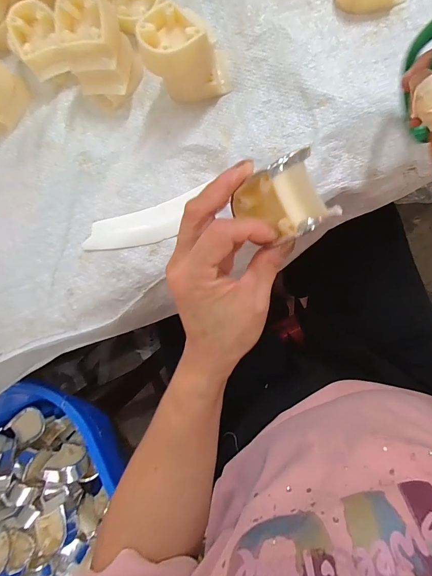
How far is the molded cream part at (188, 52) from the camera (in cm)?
28.3
